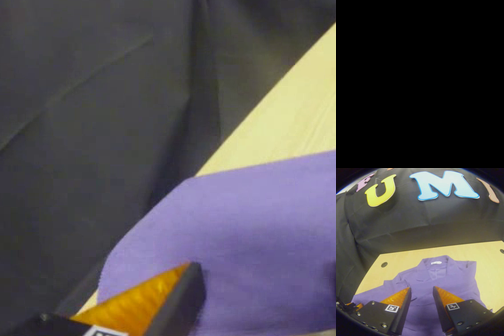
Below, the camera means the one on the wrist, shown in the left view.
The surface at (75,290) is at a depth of 70.6cm.
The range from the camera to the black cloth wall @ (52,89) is 52.8cm.
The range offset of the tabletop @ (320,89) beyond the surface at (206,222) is 7.1cm.
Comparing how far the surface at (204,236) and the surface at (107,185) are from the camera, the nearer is the surface at (204,236).
